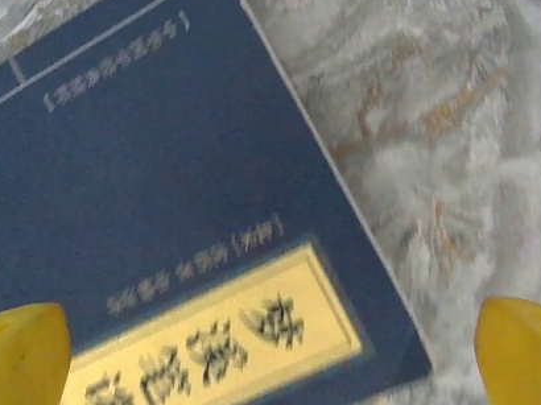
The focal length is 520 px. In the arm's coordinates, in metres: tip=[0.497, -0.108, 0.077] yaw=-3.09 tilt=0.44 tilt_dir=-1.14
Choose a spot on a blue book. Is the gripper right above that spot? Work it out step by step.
Blue book: at (107, 249)
Going straight down, the gripper lands at: (300, 259)
Offset right in the image ≈ -0.055 m
Offset up in the image ≈ 0.001 m
Image right, in the arm's axes = (cos(yaw), sin(yaw)) = (cos(-3.09), sin(-3.09)) = (-0.999, -0.052)
Image up, in the arm's axes = (-sin(yaw), cos(yaw)) = (0.052, -0.999)
Move = offset right · image right + offset up · image up = -0.055 · (-0.999, -0.052) + 0.001 · (0.052, -0.999) = (0.055, 0.002) m
New position = tip + move = (0.497, -0.108) + (0.055, 0.002) = (0.552, -0.106) m
Distance to move = √(0.055² + 0.002²) = 0.055 m
Lined up (within 0.02 m)? 0.055 ≥ 0.02, so no
